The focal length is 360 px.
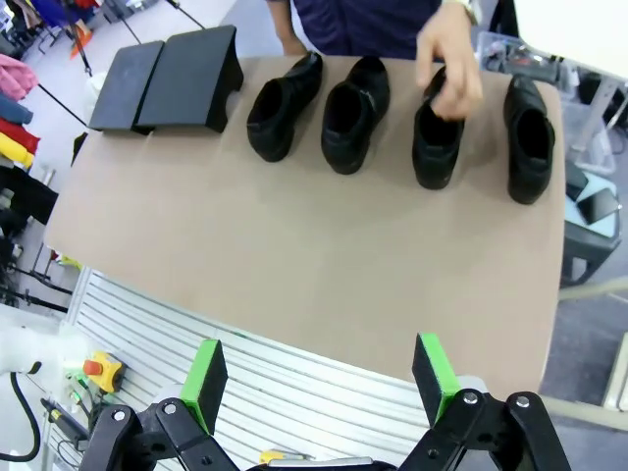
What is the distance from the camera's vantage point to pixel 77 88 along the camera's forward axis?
2707 millimetres

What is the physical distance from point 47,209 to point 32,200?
0.391ft

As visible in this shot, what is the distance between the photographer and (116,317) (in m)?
0.819

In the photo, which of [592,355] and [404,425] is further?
[592,355]

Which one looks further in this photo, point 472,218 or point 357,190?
point 357,190

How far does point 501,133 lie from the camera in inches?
21.87

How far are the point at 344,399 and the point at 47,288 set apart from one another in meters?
2.442

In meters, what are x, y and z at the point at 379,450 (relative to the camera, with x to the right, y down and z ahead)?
(0.118, 0.377, 0.563)

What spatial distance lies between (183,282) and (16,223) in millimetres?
2974

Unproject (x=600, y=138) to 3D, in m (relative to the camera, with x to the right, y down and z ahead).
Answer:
(1.358, -0.488, 1.257)

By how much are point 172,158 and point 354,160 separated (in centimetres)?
42.4

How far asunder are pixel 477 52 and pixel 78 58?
12.884 ft

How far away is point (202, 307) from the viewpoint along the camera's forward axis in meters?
0.601

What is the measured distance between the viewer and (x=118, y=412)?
8.7 centimetres

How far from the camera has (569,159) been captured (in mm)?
1090

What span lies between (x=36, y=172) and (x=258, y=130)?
9.999 ft

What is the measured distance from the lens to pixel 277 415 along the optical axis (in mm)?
635

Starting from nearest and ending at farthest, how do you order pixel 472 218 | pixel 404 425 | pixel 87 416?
pixel 472 218 < pixel 404 425 < pixel 87 416

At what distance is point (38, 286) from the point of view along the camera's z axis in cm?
210.3

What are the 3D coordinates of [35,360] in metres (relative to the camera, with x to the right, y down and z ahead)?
(-0.657, 0.281, 0.628)

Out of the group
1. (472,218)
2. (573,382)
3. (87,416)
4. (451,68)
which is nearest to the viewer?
(451,68)

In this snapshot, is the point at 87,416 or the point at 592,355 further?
the point at 592,355

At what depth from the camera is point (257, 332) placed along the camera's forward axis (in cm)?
56.1
